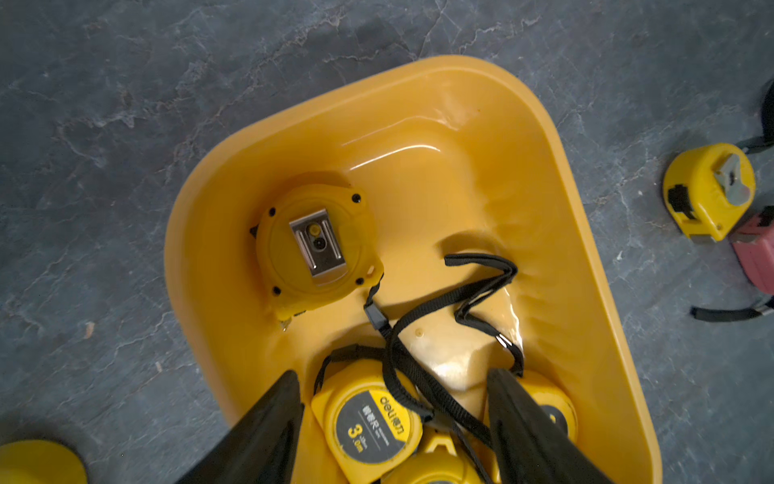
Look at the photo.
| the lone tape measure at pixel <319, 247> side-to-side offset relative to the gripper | 3.6 cm to the left. |
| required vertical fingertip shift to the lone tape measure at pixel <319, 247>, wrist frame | 2.1 cm up. |
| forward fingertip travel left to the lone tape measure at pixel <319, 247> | 5.8 cm. |
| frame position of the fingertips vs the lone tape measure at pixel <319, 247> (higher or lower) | Lower. |
